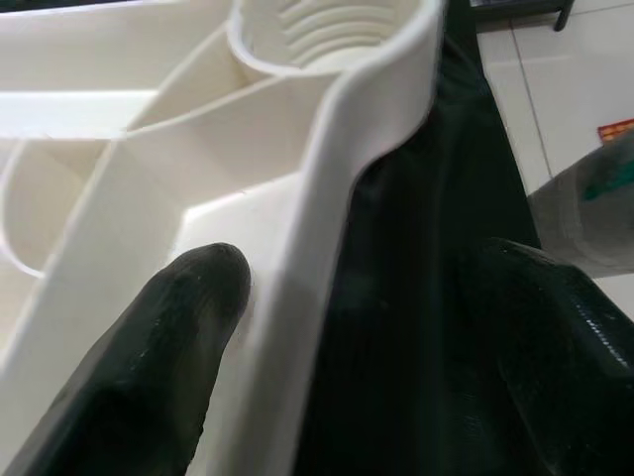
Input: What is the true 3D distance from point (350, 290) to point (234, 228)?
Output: Roughly 4 centimetres.
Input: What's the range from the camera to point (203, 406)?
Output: Around 7 centimetres.
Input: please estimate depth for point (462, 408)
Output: That's 9 centimetres.
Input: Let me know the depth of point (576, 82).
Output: 87 centimetres, roughly.
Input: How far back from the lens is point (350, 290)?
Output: That's 11 centimetres.
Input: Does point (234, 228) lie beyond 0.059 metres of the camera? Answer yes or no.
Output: yes
